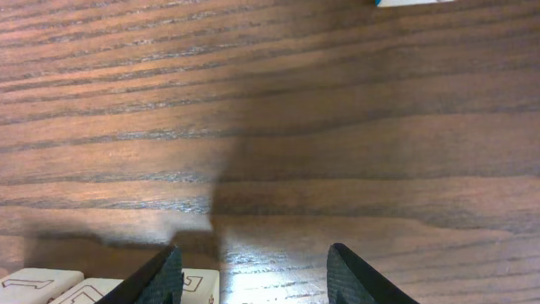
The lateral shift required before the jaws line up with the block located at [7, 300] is 3.3 inches left.
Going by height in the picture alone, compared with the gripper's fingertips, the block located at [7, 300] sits lower.
